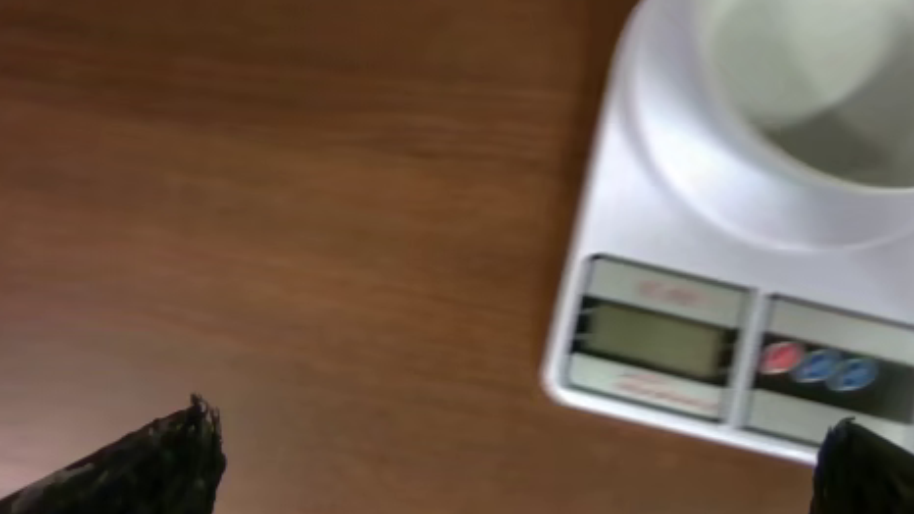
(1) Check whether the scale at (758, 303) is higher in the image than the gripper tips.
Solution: Yes.
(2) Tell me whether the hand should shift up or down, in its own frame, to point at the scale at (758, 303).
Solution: To aim directly at the scale at (758, 303), the end effector must shift, in its own frame, down.
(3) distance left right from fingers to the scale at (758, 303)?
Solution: Roughly 9.2 cm to the right for the scale at (758, 303).
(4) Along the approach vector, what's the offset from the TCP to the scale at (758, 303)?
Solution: About 14.5 cm along the axis.
